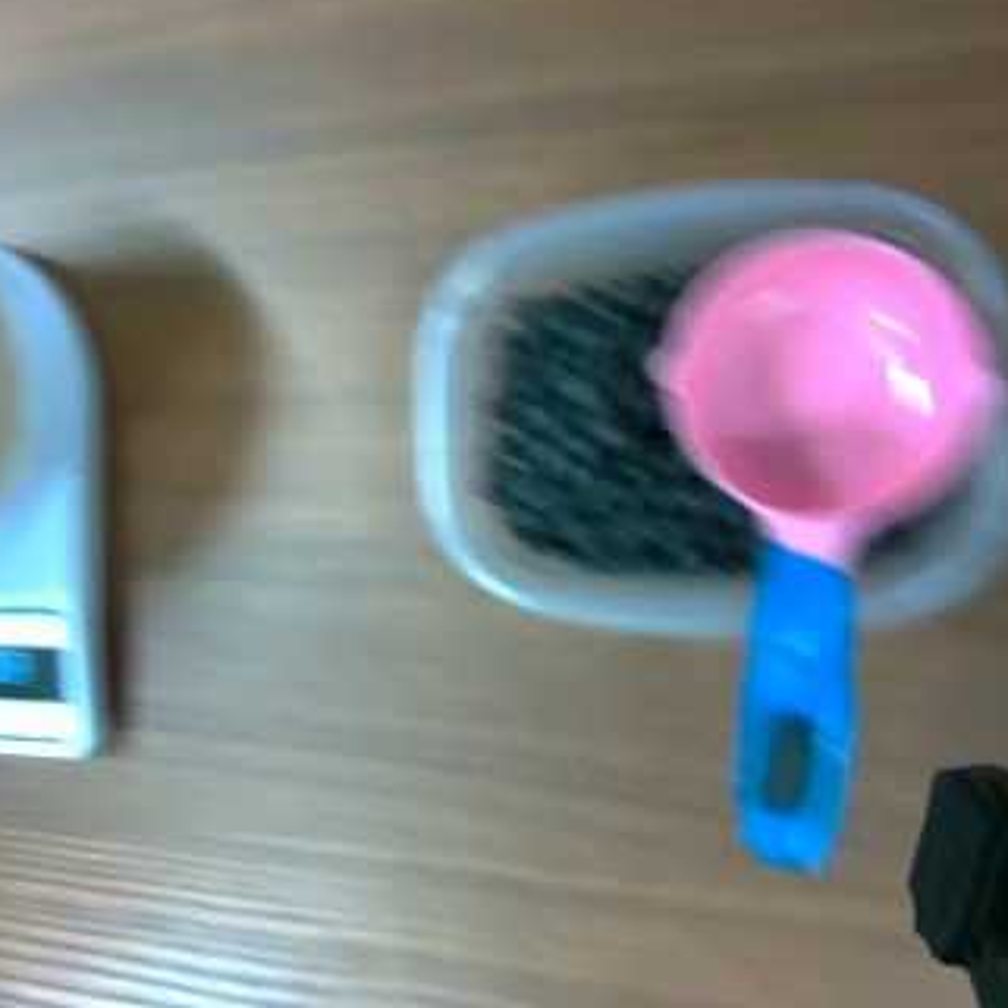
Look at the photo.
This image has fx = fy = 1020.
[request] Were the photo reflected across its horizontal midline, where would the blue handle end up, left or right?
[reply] Right.
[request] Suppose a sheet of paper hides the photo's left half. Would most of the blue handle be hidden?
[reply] No.
